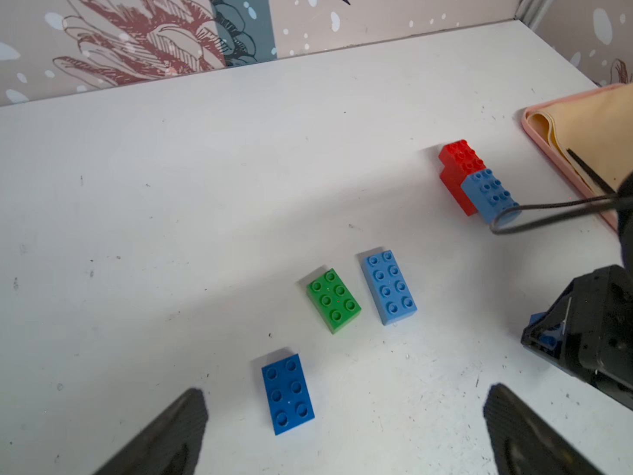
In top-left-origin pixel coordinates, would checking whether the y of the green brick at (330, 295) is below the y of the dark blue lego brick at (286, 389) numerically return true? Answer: yes
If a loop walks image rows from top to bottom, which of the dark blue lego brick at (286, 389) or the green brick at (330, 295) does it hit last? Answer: the dark blue lego brick
